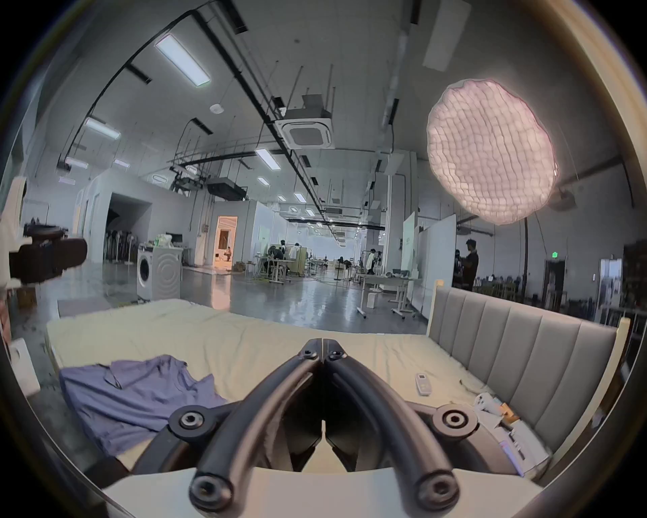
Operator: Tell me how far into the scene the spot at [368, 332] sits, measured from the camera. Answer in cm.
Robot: About 250.3 cm.
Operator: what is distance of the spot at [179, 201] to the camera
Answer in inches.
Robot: It's roughly 238.4 in from the lens.
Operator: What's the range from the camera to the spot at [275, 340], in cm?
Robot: It's 91.8 cm away.
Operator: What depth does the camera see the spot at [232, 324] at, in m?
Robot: 1.014 m from the camera.
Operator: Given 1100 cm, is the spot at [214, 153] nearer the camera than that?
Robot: Yep
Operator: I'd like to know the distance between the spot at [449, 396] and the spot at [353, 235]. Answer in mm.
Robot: I get 7423 mm.
